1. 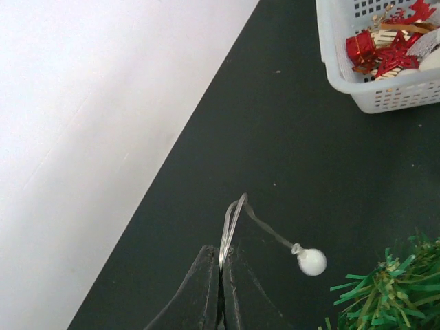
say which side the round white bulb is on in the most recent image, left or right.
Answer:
right
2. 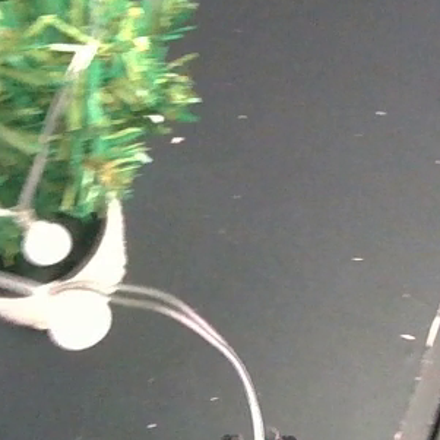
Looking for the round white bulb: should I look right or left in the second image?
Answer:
left
